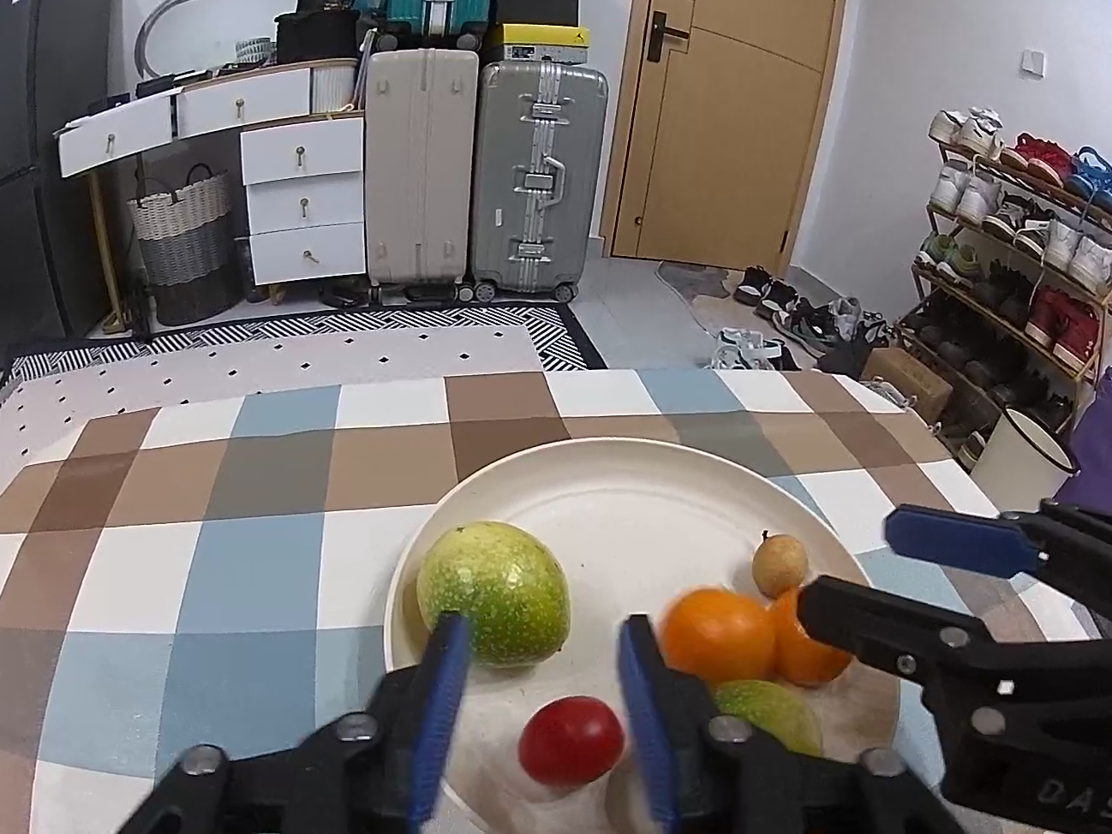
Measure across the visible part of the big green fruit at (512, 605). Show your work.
True span ≈ 6.0 cm
Opposite edges: (430, 546), (564, 642)
Span in the image = √((564 − 430)² + (642 − 546)²) = 165 px
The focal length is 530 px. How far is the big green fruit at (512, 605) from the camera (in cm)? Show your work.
Depth = focal length × true span / span in the image = 530 × 6.0 / 165 = 19.3 cm
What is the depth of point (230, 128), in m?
1.09
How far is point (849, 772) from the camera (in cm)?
6.4
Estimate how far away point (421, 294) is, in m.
1.64
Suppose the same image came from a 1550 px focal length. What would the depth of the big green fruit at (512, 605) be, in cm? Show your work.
Depth = focal length × true span / span in the image = 1550 × 6.0 / 165 = 56.4 cm
